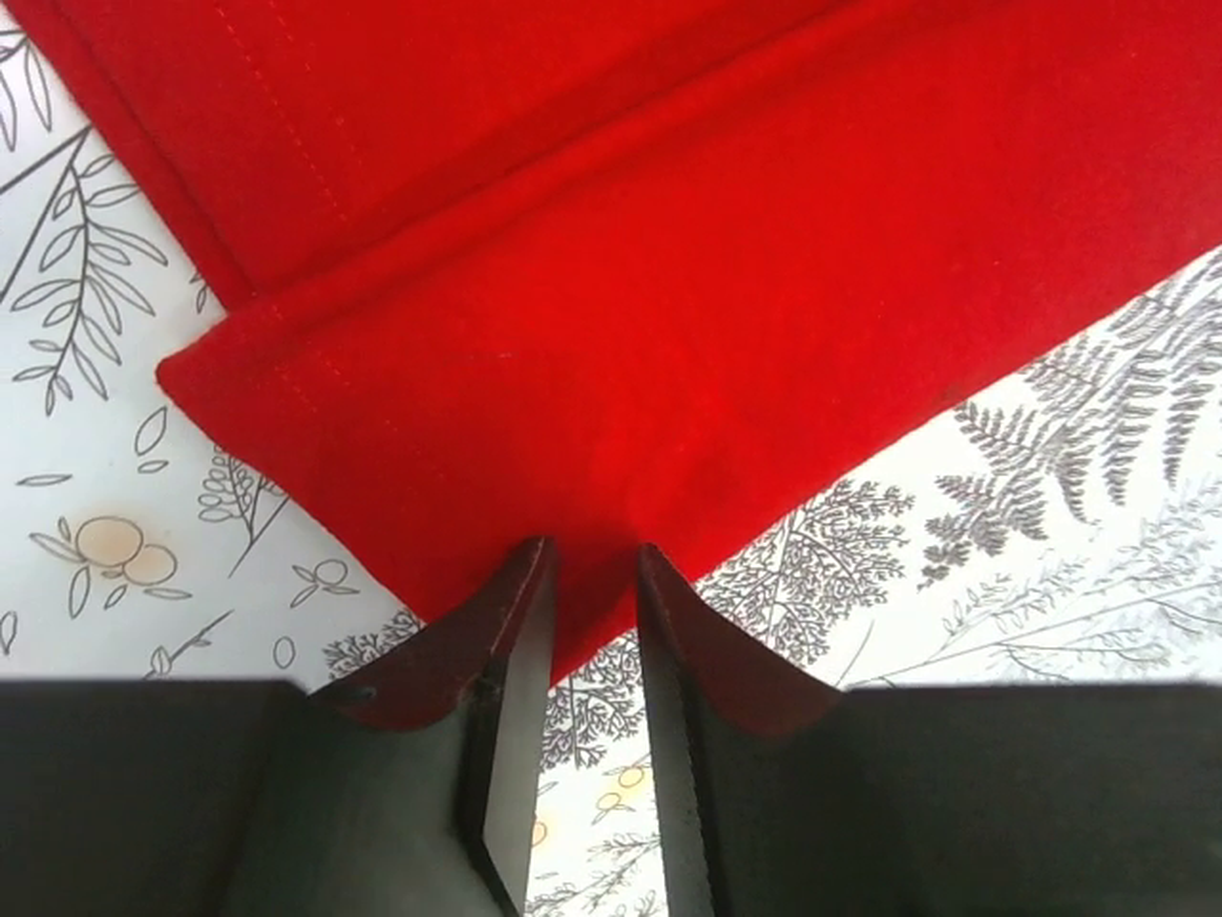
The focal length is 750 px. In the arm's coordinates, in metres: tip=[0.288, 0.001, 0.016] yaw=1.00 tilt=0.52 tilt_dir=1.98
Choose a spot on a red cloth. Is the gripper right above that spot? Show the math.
Red cloth: at (596, 276)
Going straight down, the gripper lands at: (583, 545)
Offset right in the picture: about 0.003 m
Offset up in the picture: about 0.054 m
Picture right, in the arm's axes = (cos(yaw), sin(yaw)) = (cos(1.00), sin(1.00)) = (0.540, 0.841)
Picture up, in the arm's axes = (-sin(yaw), cos(yaw)) = (-0.841, 0.540)
Move = offset right * picture right + offset up * picture up = 0.003 * (0.540, 0.841) + 0.054 * (-0.841, 0.540) = (-0.044, 0.032) m
Goal = tip + move = (0.288, 0.001) + (-0.044, 0.032) = (0.244, 0.033) m
Distance to move = sqrt((-0.044)^2 + 0.032^2) = 0.054 m
Lined up (within 0.02 m)? 0.054 >= 0.02, so no
